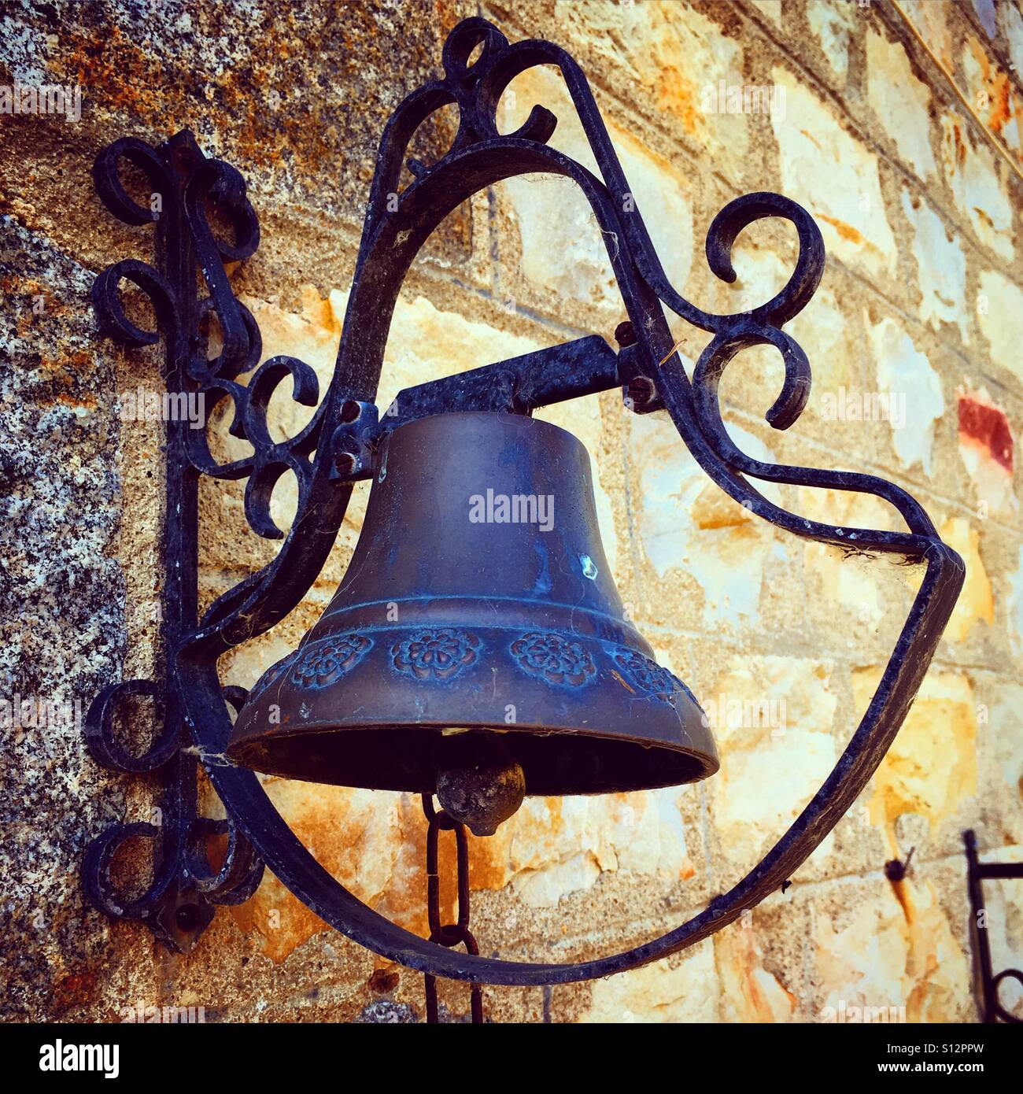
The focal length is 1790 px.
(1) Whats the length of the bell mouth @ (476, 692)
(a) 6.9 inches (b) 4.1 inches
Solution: a
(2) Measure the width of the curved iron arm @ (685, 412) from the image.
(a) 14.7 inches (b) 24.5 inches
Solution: a
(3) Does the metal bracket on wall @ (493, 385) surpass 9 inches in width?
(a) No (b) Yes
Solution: b
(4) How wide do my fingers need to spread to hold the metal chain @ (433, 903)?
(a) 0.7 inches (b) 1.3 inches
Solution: a
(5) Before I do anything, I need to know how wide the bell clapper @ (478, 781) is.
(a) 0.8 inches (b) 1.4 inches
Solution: b
